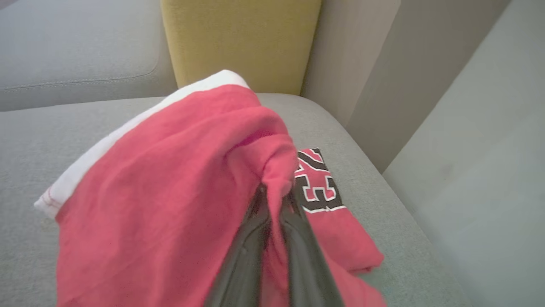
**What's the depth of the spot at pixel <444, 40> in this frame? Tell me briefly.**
Estimated at 34.7 centimetres.

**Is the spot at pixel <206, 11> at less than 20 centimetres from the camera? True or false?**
false

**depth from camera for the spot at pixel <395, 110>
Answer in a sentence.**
That's 44.9 centimetres.

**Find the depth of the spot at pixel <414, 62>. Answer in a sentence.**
I'd estimate 36.6 centimetres.

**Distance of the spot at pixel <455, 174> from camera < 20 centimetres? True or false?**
false

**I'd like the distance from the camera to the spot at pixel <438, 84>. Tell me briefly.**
Roughly 42.7 centimetres from the viewpoint.

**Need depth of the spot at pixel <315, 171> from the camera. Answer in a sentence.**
I'd estimate 22.2 centimetres.

